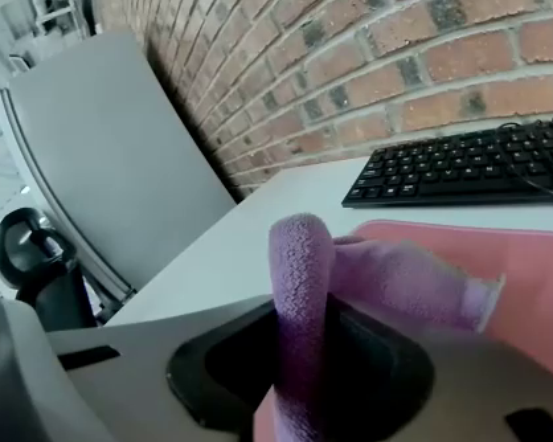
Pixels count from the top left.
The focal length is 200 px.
Between the point at (393, 95) and the point at (259, 309), the nearer to the camera turns out to be the point at (259, 309).
Between the point at (286, 35) and the point at (360, 16), the nearer to the camera turns out to be the point at (360, 16).
Between the point at (470, 115) and the point at (273, 155), the nearer to the camera turns out to be the point at (470, 115).
A straight line from the point at (259, 309) to the point at (315, 234) would be 4 cm long.
The point at (315, 234) has a depth from the camera of 10 cm.
The 3D distance between the point at (393, 95) and the point at (470, 115) comes to 11 cm.
